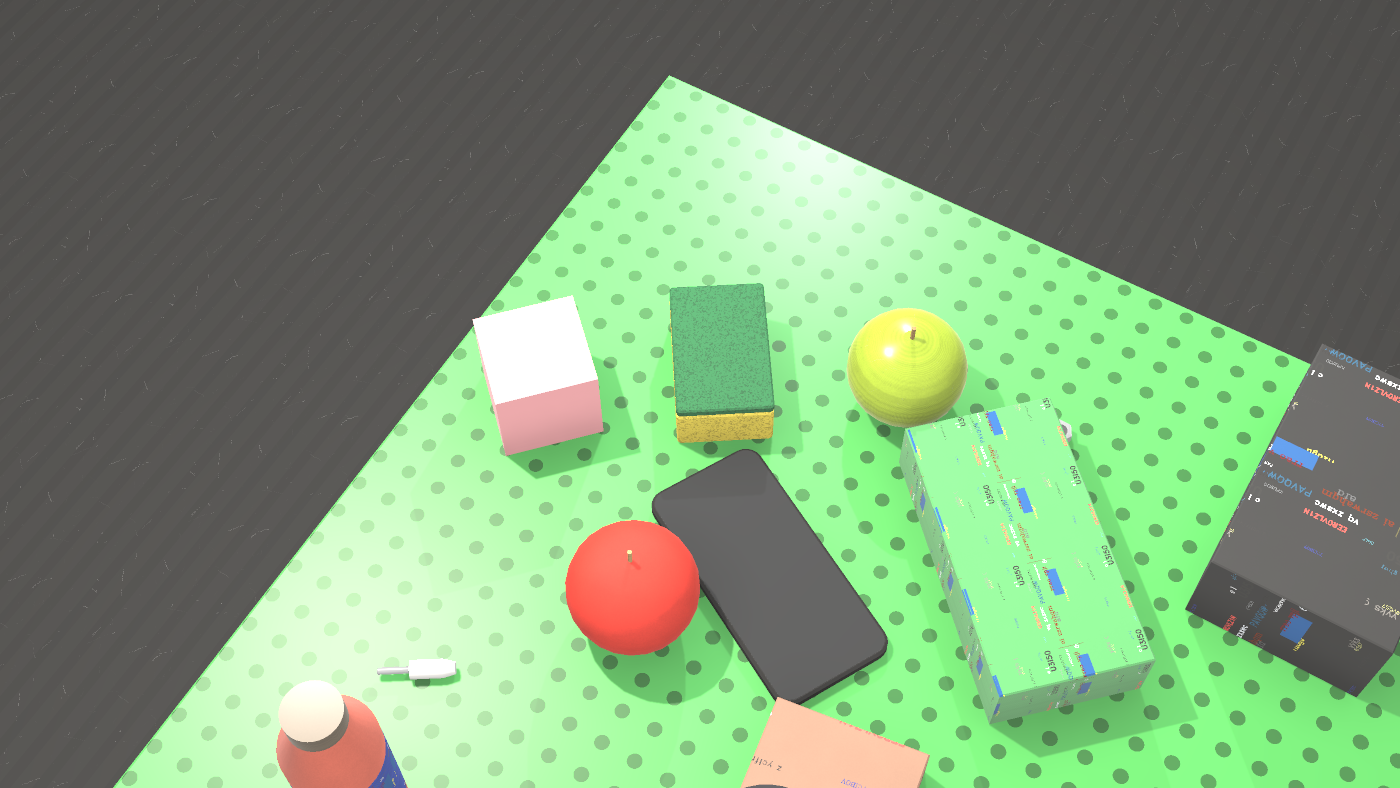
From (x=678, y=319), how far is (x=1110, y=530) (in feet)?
0.913

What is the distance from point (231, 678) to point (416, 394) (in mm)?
892

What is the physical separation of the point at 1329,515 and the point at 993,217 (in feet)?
3.433

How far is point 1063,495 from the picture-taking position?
98.1 cm

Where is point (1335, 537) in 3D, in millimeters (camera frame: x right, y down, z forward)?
(338, 76, 943)

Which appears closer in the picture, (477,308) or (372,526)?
(372,526)

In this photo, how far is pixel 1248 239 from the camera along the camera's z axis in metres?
1.945

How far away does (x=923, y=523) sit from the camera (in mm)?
1009

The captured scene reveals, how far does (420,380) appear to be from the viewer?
1.858 m

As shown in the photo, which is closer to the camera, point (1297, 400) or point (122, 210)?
point (1297, 400)

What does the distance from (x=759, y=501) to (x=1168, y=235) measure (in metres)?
1.075

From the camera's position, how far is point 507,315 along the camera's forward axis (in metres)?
1.023

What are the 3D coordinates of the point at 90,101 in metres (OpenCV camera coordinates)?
(-0.707, -0.339, 2.056)

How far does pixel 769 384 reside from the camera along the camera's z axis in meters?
1.023

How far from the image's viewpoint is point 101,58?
209.0 cm

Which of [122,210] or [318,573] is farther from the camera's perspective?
[122,210]

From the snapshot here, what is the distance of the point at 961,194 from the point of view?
1979 mm
